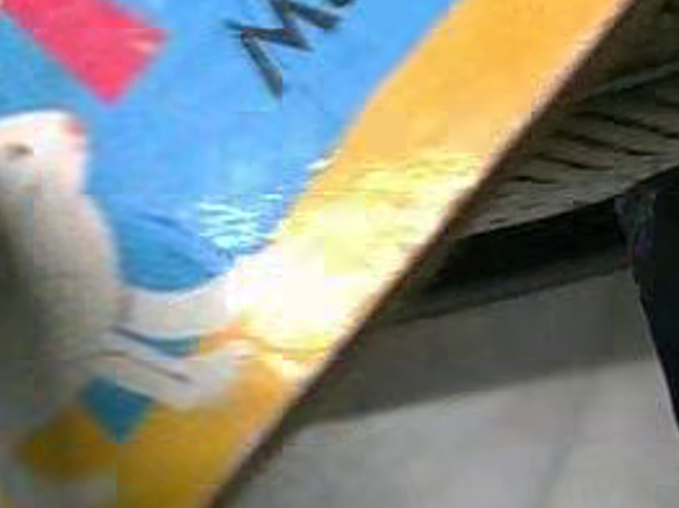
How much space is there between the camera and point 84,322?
97 mm

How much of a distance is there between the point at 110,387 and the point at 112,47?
32 millimetres

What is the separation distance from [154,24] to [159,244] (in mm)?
21

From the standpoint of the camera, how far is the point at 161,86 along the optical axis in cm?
9.6

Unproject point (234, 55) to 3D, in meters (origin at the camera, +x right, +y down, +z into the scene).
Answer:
(-0.010, -0.018, 0.094)

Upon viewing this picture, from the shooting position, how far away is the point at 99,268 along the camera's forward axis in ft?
0.317

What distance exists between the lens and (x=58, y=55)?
0.328ft

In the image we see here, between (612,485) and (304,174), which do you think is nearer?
(304,174)

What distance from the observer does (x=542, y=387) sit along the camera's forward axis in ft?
1.860

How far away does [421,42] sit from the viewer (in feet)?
0.290

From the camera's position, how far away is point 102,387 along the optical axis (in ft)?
0.315

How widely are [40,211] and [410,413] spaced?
0.499 metres

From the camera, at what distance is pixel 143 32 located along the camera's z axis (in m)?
0.097

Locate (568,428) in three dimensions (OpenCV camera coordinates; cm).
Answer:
(11.4, 8.7, 56.3)

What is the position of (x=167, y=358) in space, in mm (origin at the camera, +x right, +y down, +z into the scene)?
(-16, 9, 94)

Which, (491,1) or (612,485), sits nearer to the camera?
(491,1)

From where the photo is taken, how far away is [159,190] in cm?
9.5

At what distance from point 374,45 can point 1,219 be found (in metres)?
0.041

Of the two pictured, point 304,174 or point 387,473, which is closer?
point 304,174
